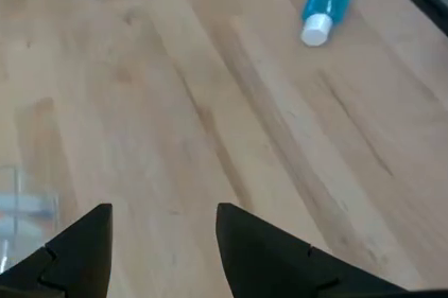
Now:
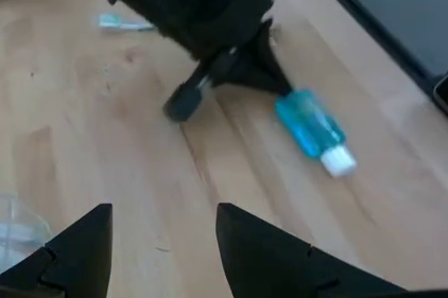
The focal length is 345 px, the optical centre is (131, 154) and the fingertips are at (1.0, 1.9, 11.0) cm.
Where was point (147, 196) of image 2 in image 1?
[154, 159]
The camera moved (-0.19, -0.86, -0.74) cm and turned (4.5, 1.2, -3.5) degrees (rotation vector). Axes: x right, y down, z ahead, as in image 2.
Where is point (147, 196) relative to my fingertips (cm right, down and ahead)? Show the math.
Same point in image 1: (154, 159)
Lens distortion: small
Without the rotation = (154, 159) rotated by (-4.5, -1.2, 3.5) degrees = (146, 187)
Shift in y = 187 - 196 = -9 px, too small to triangulate
Depth by eye ≈ 33.4 cm
Right of the camera = (x - centre x) · depth / focal length = (147 - 131) · 33.4 / 345 = 1.5 cm
Down from the camera = (y - centre y) · depth / focal length = (196 - 154) · 33.4 / 345 = 4.1 cm
Offset = (right, down, depth) - fingertips = (1.5, 4.1, 33.4) - (1.0, 1.9, 11.0) = (0.5, 2.2, 22.4) cm
Would the fingertips close on that exact spot? no
